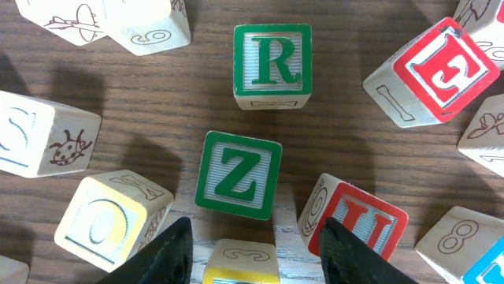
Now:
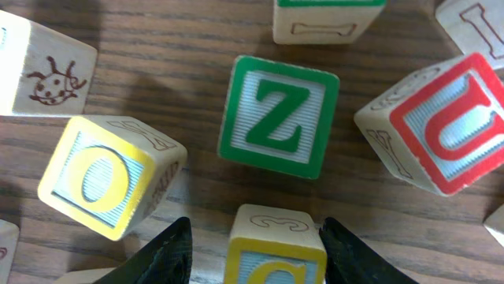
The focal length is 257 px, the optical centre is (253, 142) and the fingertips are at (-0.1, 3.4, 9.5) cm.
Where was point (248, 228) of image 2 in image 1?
[220, 260]
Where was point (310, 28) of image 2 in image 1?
[264, 103]
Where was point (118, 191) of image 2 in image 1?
[118, 234]
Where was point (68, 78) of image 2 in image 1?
[78, 142]
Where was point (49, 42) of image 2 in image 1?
[66, 120]
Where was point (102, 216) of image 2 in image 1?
[105, 255]
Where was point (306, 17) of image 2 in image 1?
[258, 99]
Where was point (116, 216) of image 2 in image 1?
[115, 254]
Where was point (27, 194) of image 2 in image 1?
[38, 236]
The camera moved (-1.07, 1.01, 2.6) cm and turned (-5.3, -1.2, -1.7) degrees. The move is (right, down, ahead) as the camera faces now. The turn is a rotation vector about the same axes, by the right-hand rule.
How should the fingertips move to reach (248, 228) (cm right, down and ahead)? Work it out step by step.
Same point in image 1: (220, 260)
Lens distortion: small
Corrected for the turn = (220, 260) rotated by (5.3, 1.2, 1.7) degrees = (224, 231)
Disparity in x = 224 - 248 = -24 px
Pixels from centre = 224 - 253 = -29 px
Depth = (focal length * move right - pixels from centre * move ahead) / disparity = (257 * (-1.07) - (-29) * 2.6) / (-24) = (-274.99 - (-75.4)) / (-24) = -199.59 / (-24) = 8.3 cm
Right of the camera = (x - centre x) * depth / focal length = (248 - 253) * 8.3 / 257 = -0.2 cm
Down from the camera = (y - centre y) * depth / focal length = (228 - 142) * 8.3 / 257 = 2.8 cm
Offset = (right, down, depth) - fingertips = (-0.2, 2.8, 8.3) - (-0.1, 3.4, 9.5) = (-0.1, -0.6, -1.2) cm
Would closing now pinch that exact spot? maybe
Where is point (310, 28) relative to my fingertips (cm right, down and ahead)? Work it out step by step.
Same point in image 1: (264, 103)
Lens distortion: small
Corrected for the turn = (264, 103) rotated by (5.3, 1.2, 1.7) degrees = (271, 79)
Disparity in y = 79 - 28 = 51 px
Pixels from centre = 79 - 142 = -63 px
Depth = (focal length * move down - pixels from centre * move ahead) / disparity = (257 * 1.01 - (-63) * 2.6) / 51 = (259.57 - (-163.8)) / 51 = 423.37 / 51 = 8.3 cm
Right of the camera = (x - centre x) * depth / focal length = (310 - 253) * 8.3 / 257 = 1.8 cm
Down from the camera = (y - centre y) * depth / focal length = (28 - 142) * 8.3 / 257 = -3.7 cm
Offset = (right, down, depth) - fingertips = (1.8, -3.7, 8.3) - (-0.1, 3.4, 9.5) = (1.9, -7.1, -1.2) cm
Would closing now pinch that exact spot? no
